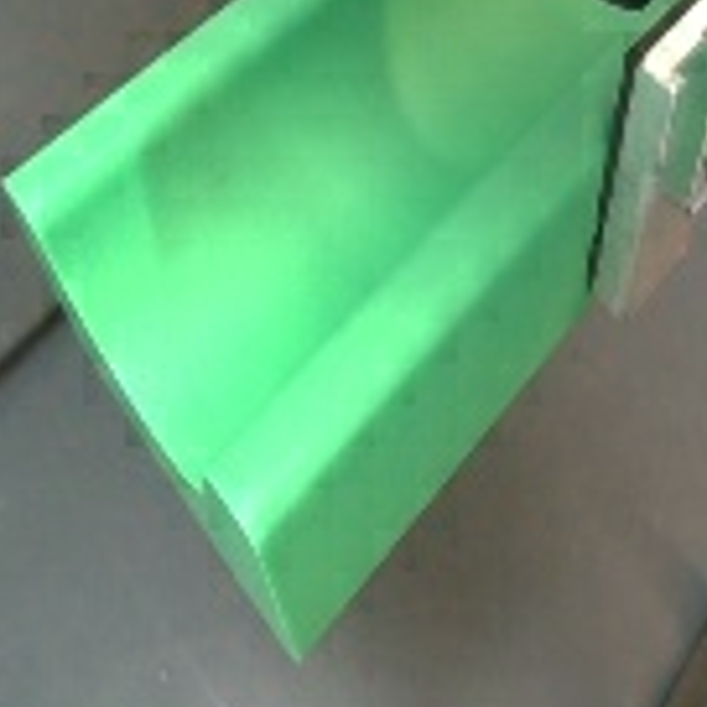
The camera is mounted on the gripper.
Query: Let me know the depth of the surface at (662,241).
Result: Around 13.0 cm.
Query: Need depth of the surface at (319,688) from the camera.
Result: Around 23.6 cm.
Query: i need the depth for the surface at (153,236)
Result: Around 13.5 cm.
